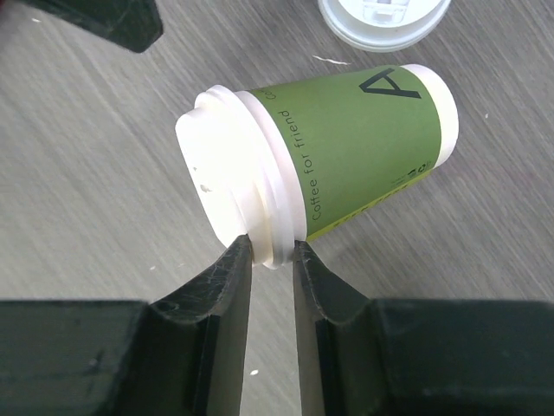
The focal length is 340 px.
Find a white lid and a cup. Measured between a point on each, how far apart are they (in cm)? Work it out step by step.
White lid: pixel (372, 25), depth ≈ 21.1 cm
Cup: pixel (287, 160), depth ≈ 12.8 cm
Offset in the image plane ≈ 11.1 cm
Depth offset = 21.1 - 12.8 = 8.3 cm
Distance = √(offset in the image plane² + depth offset²) = √(11.1² + 8.3²) = 13.9 cm
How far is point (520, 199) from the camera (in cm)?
23.4
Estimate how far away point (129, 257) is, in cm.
26.4
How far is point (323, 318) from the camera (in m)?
0.064
